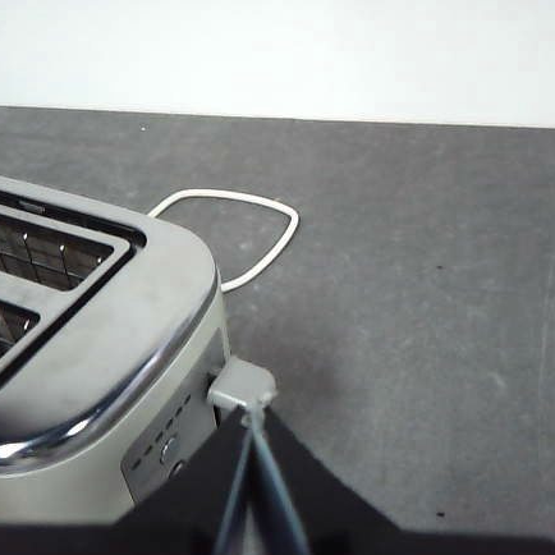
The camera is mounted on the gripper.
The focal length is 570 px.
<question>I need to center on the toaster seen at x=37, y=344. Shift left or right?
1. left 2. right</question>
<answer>1. left</answer>
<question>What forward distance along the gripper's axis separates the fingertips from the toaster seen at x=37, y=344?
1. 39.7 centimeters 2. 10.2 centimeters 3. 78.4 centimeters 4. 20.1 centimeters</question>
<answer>2. 10.2 centimeters</answer>
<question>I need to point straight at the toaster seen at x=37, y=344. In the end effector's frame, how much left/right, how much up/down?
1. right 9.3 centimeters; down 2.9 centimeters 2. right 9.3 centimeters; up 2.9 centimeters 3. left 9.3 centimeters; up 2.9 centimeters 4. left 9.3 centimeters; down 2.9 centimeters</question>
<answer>4. left 9.3 centimeters; down 2.9 centimeters</answer>
